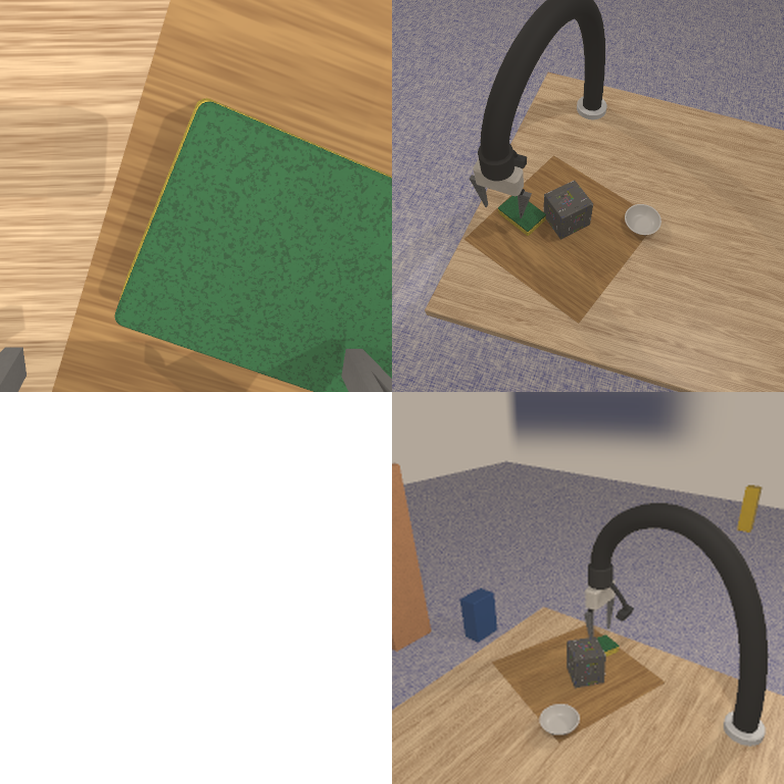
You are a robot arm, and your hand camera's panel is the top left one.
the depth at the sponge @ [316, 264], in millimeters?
108 millimeters.
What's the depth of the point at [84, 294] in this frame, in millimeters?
138 millimeters.
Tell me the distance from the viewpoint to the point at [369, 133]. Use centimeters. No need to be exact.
12 centimeters.
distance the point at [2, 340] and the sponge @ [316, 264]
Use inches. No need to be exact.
4 inches.
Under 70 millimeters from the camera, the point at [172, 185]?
No.
